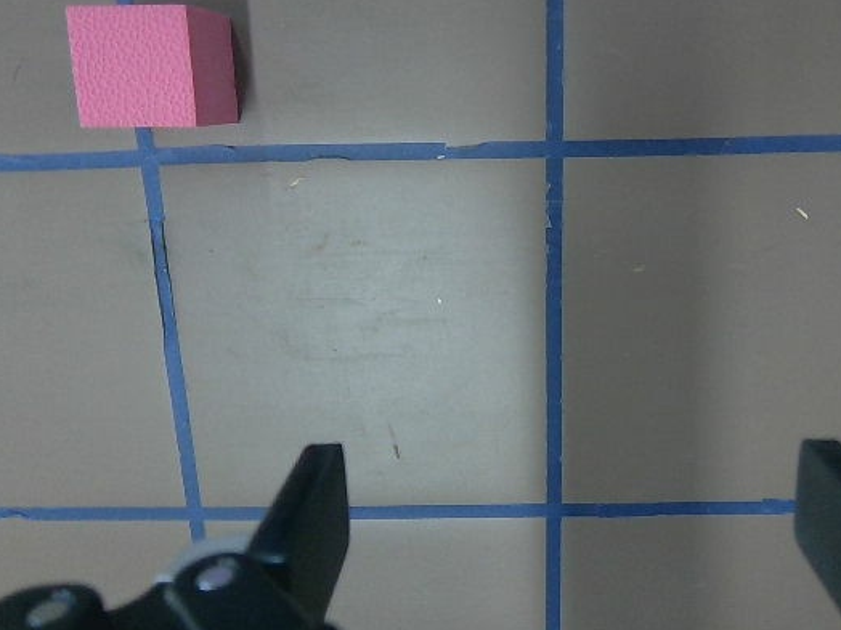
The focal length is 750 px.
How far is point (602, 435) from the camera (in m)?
0.485
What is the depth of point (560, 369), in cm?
47.3
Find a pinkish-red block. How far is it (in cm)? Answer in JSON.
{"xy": [153, 64], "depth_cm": 37.0}
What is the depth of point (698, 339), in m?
0.467
